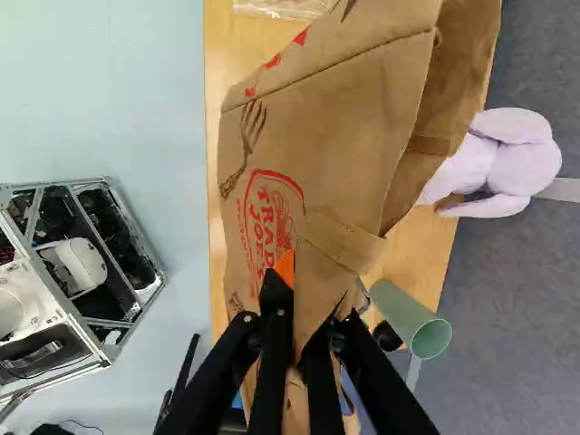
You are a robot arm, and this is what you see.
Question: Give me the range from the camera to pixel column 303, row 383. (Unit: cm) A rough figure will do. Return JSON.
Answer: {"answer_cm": 10}

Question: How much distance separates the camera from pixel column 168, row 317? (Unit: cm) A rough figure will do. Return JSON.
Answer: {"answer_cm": 120}

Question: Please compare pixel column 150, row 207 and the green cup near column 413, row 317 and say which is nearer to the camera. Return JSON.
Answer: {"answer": "green cup near column 413, row 317"}

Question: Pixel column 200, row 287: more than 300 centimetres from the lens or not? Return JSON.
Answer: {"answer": false}

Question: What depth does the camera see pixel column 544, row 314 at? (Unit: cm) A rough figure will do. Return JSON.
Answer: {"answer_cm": 41}

